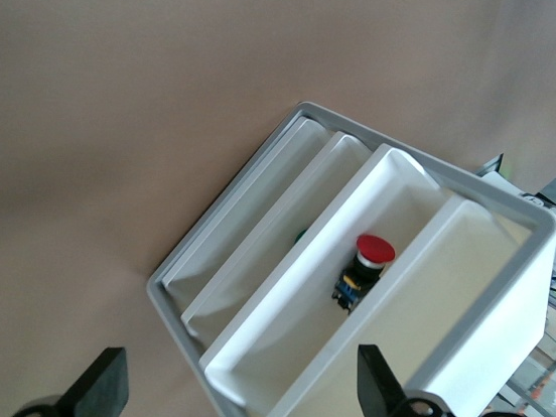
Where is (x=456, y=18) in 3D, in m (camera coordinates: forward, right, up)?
(0.554, 0.253, 0.269)

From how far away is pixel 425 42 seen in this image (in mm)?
540

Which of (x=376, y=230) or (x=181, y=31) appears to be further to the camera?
(x=376, y=230)

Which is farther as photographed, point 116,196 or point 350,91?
point 350,91

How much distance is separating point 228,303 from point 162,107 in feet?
0.69

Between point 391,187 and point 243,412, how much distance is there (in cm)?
24.2

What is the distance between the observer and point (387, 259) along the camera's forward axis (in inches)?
14.52

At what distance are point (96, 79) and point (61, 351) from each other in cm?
30.7

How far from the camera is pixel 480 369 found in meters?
0.33

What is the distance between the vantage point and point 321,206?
16.58 inches

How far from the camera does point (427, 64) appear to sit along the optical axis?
0.57m

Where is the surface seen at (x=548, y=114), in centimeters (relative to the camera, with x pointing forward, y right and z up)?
(93.7, 64.5, 22.5)

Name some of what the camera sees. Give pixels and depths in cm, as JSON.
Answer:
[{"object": "small red-capped push button", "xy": [366, 263], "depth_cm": 37.4}, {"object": "wide shallow white tray drawer", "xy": [275, 332], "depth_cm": 37.6}]

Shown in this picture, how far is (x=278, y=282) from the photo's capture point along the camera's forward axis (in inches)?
13.35

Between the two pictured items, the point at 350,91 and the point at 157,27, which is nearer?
the point at 157,27

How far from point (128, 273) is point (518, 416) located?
0.41 metres

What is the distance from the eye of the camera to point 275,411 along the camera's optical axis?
30.8 centimetres

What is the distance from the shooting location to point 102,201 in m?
0.38
